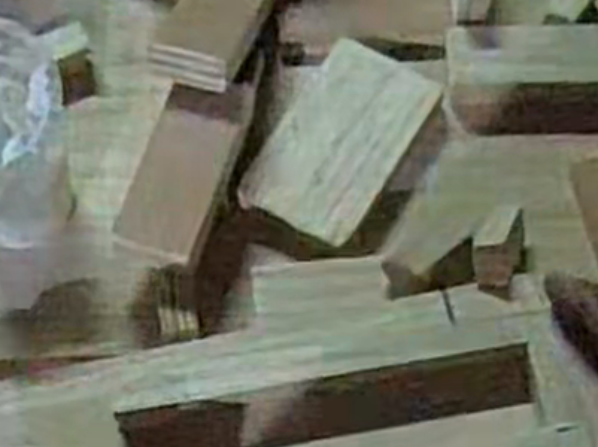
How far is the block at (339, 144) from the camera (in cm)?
51.4
